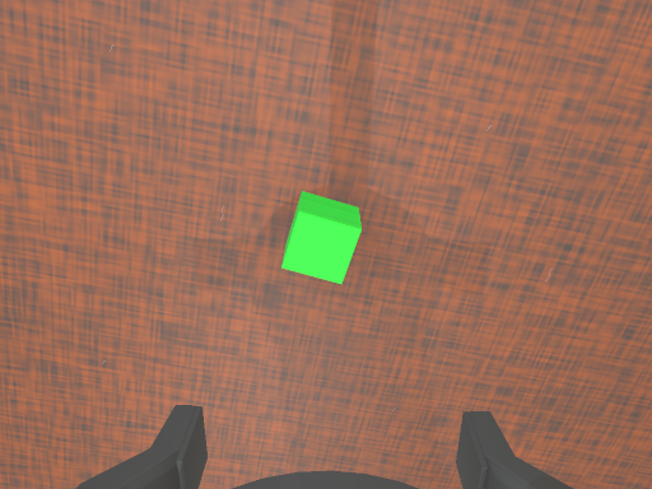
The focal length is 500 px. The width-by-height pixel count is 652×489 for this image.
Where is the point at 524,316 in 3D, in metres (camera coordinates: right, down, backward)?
(0.148, 0.054, -0.375)

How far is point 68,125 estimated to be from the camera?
31.8 centimetres

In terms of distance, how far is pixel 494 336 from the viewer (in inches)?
15.08

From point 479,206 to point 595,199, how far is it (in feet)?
0.253

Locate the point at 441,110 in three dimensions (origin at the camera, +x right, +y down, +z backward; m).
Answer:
(0.072, -0.084, -0.313)

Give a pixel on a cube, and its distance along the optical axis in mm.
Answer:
(322, 237), 306 mm

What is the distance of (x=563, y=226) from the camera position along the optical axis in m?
0.345

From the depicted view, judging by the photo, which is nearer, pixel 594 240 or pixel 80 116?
pixel 80 116

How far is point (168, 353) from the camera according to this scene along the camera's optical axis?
0.392 m

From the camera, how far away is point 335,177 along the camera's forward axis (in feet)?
1.088

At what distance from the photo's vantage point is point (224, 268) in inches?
14.18

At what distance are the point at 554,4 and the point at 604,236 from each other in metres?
0.158

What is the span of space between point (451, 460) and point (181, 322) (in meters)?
0.260

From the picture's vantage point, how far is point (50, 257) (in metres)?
0.358

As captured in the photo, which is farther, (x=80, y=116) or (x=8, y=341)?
(x=8, y=341)

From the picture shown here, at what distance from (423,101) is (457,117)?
0.025 metres

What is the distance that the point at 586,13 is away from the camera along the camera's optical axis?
0.290 metres

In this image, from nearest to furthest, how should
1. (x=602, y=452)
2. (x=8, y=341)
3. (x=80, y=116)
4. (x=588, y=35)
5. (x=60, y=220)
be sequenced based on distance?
(x=588, y=35) → (x=80, y=116) → (x=60, y=220) → (x=8, y=341) → (x=602, y=452)
